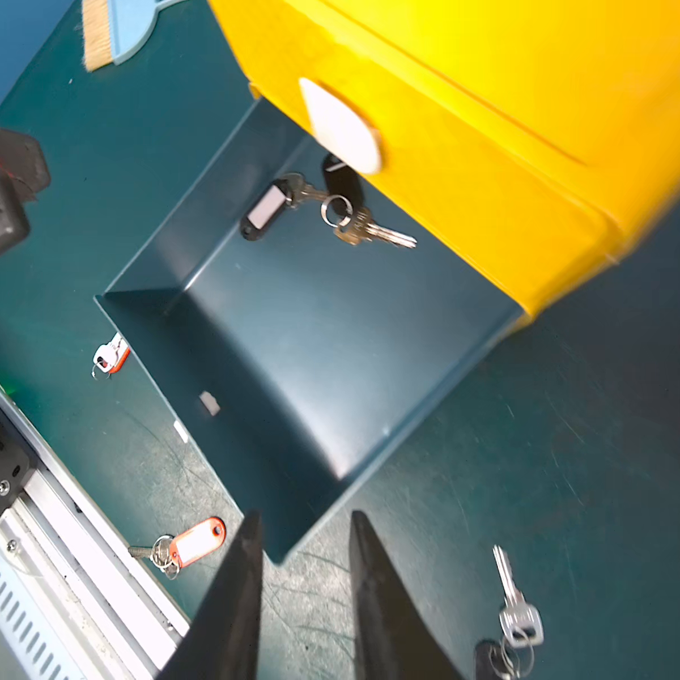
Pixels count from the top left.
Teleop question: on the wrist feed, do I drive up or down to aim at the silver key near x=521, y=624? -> down
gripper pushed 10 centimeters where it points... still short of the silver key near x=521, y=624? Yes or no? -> no
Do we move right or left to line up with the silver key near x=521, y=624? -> right
